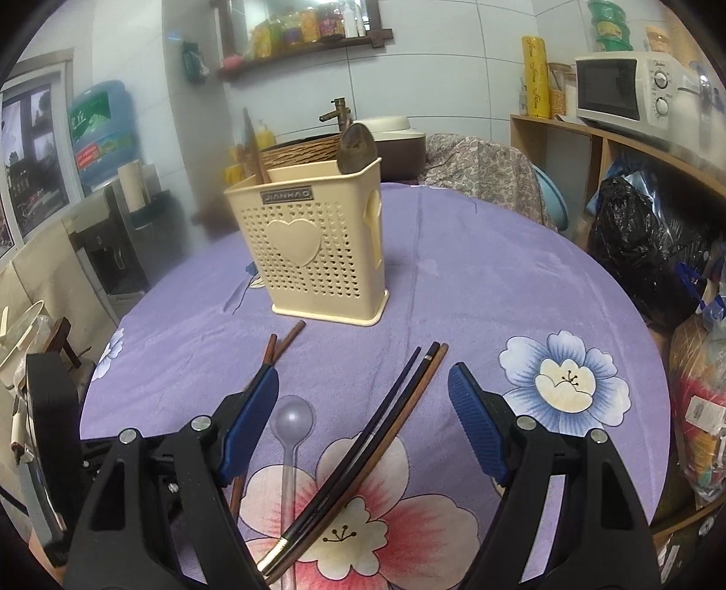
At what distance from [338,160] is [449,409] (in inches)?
9.11

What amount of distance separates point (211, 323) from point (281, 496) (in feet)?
0.78

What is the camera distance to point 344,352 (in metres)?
0.26

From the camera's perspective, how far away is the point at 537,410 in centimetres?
17.7

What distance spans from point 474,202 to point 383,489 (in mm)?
516

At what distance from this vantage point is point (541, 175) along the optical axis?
80.9 centimetres

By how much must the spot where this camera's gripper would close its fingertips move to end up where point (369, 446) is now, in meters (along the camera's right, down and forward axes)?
(0.004, 0.072, 0.048)

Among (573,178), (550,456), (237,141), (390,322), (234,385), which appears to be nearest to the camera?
(550,456)

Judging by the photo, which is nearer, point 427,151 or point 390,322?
point 390,322

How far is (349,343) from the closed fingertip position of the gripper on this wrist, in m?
0.14

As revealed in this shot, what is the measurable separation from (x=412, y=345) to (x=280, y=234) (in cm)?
15.9

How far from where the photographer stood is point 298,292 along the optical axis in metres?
0.29

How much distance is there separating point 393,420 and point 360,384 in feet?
0.15

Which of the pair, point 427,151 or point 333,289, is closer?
point 333,289

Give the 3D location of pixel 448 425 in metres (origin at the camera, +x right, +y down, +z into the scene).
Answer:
(0.064, 0.099, 0.186)

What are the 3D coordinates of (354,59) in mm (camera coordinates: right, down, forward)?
(-35, -972, 856)

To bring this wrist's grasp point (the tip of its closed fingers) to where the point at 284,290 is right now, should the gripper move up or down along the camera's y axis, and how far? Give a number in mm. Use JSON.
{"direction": "up", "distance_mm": 40}

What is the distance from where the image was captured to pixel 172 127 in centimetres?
68.8

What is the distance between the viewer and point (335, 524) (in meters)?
0.14

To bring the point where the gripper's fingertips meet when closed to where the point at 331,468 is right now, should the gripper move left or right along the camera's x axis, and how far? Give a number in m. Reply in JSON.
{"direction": "left", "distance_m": 0.024}

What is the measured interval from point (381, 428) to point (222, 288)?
12.30 inches

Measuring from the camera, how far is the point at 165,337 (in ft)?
1.00

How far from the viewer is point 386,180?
74.4 cm

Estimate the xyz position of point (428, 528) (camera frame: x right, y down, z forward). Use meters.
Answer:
(0.041, 0.148, 0.126)

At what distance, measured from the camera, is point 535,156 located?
1.00m

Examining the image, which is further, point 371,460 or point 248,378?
point 248,378

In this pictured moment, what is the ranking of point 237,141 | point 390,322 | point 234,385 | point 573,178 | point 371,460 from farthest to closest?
point 237,141
point 573,178
point 390,322
point 234,385
point 371,460
